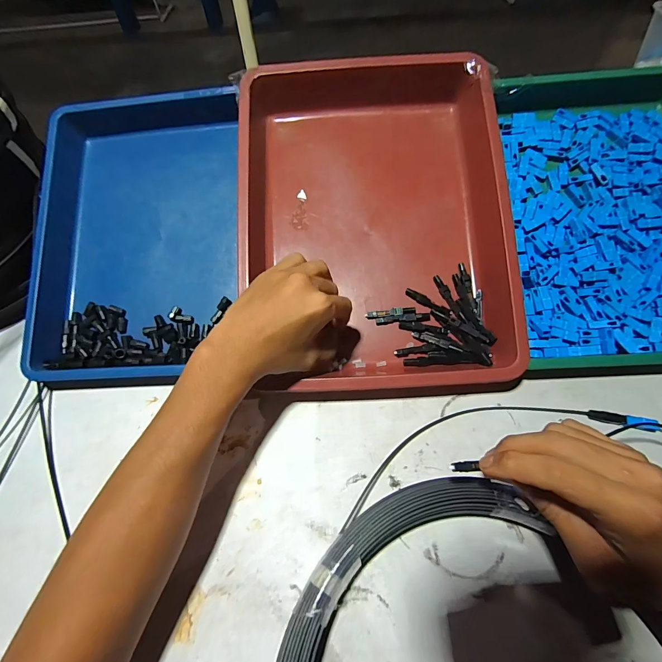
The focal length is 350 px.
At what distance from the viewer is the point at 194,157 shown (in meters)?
0.421

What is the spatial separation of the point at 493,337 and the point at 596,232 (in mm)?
164

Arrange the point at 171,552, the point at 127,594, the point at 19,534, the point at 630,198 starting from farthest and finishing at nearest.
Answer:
the point at 630,198 → the point at 19,534 → the point at 171,552 → the point at 127,594

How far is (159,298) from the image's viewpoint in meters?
0.386

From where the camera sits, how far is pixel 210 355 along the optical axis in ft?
0.854

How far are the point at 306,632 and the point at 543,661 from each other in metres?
0.162

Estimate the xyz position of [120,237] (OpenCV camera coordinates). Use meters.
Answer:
(-0.247, -0.110, 0.412)

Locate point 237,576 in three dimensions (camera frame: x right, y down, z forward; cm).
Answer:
(-7.2, 19.0, 27.0)

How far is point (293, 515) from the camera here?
11.48 inches

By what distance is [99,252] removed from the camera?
1.343 feet

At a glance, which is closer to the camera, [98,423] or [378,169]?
[98,423]

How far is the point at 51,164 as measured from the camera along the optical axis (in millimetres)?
389

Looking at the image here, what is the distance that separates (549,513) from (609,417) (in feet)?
0.518

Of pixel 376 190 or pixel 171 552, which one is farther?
pixel 376 190

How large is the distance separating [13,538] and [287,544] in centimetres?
22.9

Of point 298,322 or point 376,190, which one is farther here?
point 376,190

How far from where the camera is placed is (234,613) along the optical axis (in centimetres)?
25.8

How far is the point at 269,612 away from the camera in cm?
25.7

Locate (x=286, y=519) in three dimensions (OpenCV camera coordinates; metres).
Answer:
(-0.037, 0.157, 0.290)

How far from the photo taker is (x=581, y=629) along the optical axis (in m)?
0.244

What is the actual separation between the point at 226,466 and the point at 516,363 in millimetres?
280

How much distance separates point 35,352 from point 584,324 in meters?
0.552

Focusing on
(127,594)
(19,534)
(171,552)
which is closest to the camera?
(127,594)
